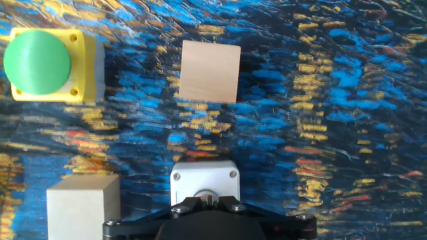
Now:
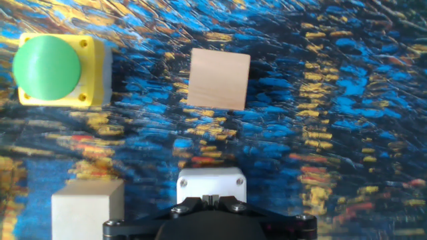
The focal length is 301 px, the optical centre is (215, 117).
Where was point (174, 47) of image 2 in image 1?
[166, 40]
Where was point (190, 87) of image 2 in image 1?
[181, 80]
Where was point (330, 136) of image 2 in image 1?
[325, 128]
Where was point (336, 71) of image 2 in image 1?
[330, 62]
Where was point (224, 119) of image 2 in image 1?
[218, 112]
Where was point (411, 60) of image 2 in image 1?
[406, 49]
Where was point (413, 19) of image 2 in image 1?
[408, 7]
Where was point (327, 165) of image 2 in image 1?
[322, 157]
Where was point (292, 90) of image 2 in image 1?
[286, 82]
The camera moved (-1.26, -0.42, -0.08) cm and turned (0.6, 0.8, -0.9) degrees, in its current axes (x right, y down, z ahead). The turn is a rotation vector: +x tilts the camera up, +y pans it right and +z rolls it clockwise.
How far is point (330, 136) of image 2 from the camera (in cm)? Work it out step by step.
Same point in image 1: (325, 128)
Lens distortion: small
Corrected for the turn = (325, 128) rotated by (-0.6, -0.8, 0.9) degrees = (320, 133)
Disparity in x = 320 − 330 = -10 px
Pixels from centre = 320 − 215 = 105 px
Depth = (focal length × move right − pixels from centre × move ahead) ÷ disparity = (301 × (-1.26) − 105 × (-0.08)) ÷ (-10) = (-379.26 − (-8.4)) ÷ (-10) = -370.86 ÷ (-10) = 37.1 cm
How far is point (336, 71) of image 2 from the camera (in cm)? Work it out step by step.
Same point in image 1: (330, 62)
Lens distortion: small
Corrected for the turn = (330, 62) rotated by (-0.6, -0.8, 0.9) degrees = (326, 67)
Disparity in x = 326 − 336 = -10 px
Pixels from centre = 326 − 215 = 111 px
Depth = (focal length × move right − pixels from centre × move ahead) ÷ disparity = (301 × (-1.26) − 111 × (-0.08)) ÷ (-10) = (-379.26 − (-8.88)) ÷ (-10) = -370.38 ÷ (-10) = 37.0 cm
